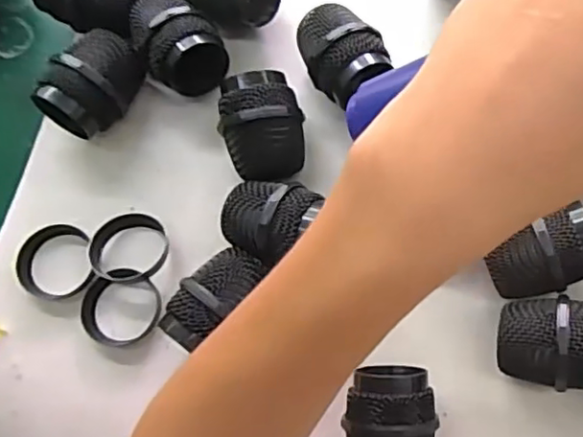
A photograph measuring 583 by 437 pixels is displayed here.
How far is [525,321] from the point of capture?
30.0cm

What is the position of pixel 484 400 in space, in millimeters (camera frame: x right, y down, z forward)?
(109, 103, 333)

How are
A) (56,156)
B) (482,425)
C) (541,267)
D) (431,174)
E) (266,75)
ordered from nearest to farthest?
(431,174) < (541,267) < (482,425) < (266,75) < (56,156)

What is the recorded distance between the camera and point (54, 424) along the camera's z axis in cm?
37.8

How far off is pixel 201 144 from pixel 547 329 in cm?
23.6

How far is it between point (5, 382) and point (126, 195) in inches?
4.94

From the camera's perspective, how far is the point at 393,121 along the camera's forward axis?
16.8 cm

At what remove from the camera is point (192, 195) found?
0.388 m

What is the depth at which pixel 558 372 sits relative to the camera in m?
0.287

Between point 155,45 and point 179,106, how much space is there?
0.163 feet

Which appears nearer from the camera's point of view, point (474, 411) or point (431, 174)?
point (431, 174)

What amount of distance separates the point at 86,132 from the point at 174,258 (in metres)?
0.092

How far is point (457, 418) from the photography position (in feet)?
1.094

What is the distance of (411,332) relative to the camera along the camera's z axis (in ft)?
1.140

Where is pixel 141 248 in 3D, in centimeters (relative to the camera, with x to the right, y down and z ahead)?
(-8.6, 1.8, 38.9)

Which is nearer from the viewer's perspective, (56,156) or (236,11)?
(236,11)

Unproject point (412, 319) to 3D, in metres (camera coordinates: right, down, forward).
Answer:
(0.071, 0.059, 0.349)

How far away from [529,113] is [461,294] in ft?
0.722

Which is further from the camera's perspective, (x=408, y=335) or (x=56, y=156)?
(x=56, y=156)

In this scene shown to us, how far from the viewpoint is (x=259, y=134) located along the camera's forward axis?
0.356m

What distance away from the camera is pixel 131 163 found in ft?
1.349

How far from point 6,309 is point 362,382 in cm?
21.8

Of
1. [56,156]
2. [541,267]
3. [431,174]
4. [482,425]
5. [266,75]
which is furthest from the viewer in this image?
[56,156]
